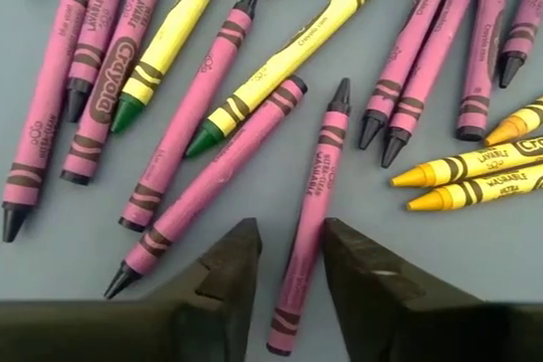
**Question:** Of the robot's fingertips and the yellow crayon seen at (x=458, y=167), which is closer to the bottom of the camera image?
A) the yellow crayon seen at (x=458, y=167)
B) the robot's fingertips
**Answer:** B)

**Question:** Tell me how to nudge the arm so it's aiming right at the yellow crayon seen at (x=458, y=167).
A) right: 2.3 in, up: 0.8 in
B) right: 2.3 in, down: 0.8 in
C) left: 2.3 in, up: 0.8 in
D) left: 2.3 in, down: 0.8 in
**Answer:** A)

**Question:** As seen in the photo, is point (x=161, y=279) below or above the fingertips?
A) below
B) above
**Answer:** A)

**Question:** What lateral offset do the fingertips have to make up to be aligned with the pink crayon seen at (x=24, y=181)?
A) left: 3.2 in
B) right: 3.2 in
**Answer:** A)

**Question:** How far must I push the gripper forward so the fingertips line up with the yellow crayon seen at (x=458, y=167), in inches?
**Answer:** 0.4 in

